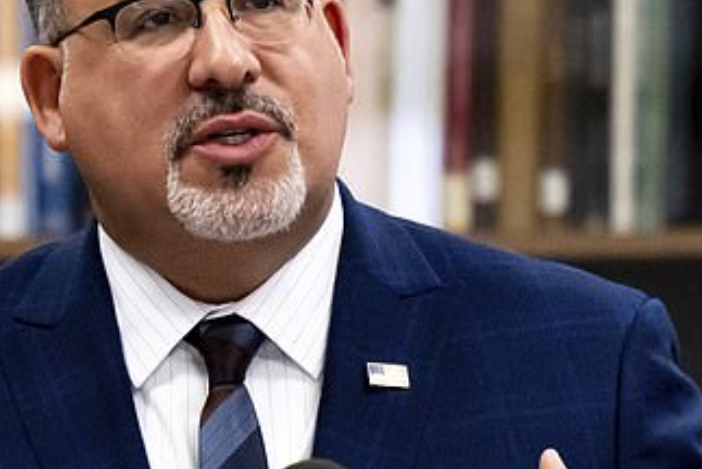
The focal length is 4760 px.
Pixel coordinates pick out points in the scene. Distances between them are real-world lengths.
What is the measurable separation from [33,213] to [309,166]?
2297 mm

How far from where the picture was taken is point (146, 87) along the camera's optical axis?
13.7ft

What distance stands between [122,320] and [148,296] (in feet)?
0.11

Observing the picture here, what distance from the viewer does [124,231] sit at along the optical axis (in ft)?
14.2

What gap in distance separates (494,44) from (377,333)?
219cm

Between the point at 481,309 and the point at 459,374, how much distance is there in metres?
0.12

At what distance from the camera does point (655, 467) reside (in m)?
3.99

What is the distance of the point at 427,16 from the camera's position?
634cm

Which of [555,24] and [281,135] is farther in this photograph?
[555,24]

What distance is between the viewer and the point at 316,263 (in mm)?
4282

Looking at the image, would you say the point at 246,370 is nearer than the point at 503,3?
Yes

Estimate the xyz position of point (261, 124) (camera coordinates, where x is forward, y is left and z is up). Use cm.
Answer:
(403, 8, 9)

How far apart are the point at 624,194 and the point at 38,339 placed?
2.11 meters

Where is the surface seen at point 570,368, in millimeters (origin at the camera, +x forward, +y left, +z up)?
(4163, -191, -117)

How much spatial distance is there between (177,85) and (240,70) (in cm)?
12

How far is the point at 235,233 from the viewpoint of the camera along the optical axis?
4054 mm

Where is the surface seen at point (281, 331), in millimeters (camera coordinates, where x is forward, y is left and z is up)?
(4199, 61, -85)

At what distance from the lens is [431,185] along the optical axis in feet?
20.8

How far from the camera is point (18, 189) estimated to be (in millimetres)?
6346

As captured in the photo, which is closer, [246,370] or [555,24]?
[246,370]

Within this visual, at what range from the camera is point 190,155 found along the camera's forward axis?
4092 mm
